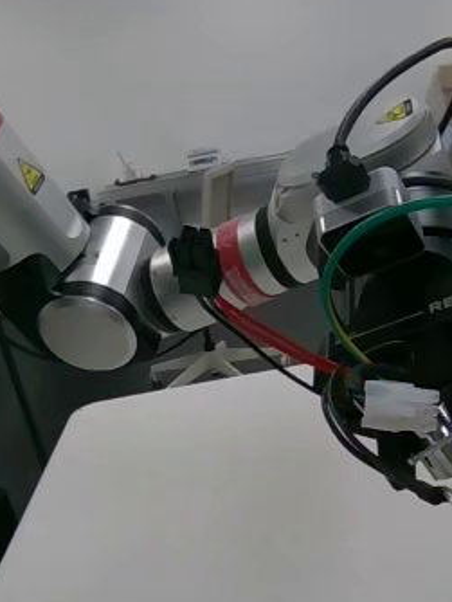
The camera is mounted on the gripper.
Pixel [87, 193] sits 5.12 m from the camera.
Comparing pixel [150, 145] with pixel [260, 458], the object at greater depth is pixel [150, 145].
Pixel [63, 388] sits 3.57 m from the camera.
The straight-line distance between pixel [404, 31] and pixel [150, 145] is 1.87 m.
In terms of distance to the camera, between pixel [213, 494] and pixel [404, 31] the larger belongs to pixel [404, 31].
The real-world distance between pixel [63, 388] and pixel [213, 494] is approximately 2.78 m.
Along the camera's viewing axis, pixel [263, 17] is 4.98 m out.
